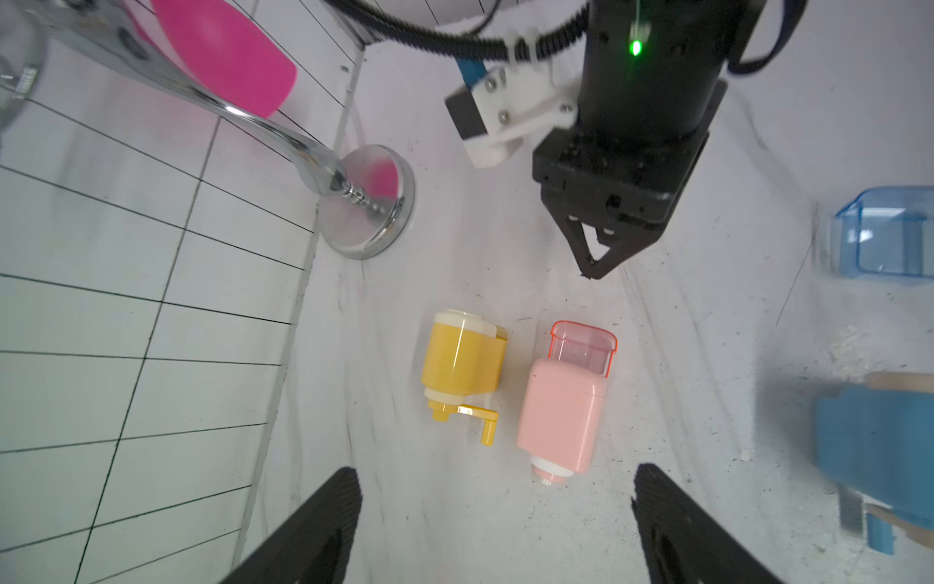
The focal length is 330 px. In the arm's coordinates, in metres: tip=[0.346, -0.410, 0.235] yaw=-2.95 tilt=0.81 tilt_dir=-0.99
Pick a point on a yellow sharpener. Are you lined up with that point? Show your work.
Yellow sharpener: pixel (463, 364)
Spot straight below the gripper: (555, 426)
Error right in the picture ≈ -0.072 m
Error up in the picture ≈ 0.040 m
Picture right, in the arm's axes = (cos(yaw), sin(yaw)) = (cos(-2.95), sin(-2.95)) = (-0.982, -0.190)
Picture up, in the arm's axes = (-sin(yaw), cos(yaw)) = (0.190, -0.982)
Move = error right * picture right + error up * picture up = -0.072 * (-0.982, -0.190) + 0.040 * (0.190, -0.982) = (0.078, -0.026) m
New position = tip + move = (0.346, -0.410) + (0.078, -0.026) = (0.424, -0.436) m
Length of the move = sqrt(0.078^2 + (-0.026)^2) = 0.082 m
Lined up (within 0.02 m)? 0.082 >= 0.02, so no
